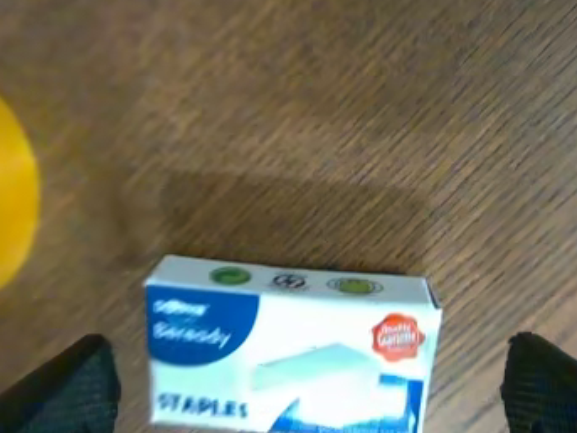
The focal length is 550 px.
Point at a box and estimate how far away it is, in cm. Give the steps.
Location: (291, 351)
Endpoints: (149, 338), (432, 361)
Size in the image = √((432 − 149)² + (361 − 338)²) = 284 px
Real size ≈ 5.1 cm
Distance = focal length × real size ÷ size in the image = 550 × 5.1 ÷ 284 = 9.9 cm
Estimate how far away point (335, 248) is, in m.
0.109
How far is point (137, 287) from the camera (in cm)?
11.3
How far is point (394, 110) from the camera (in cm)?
10.3
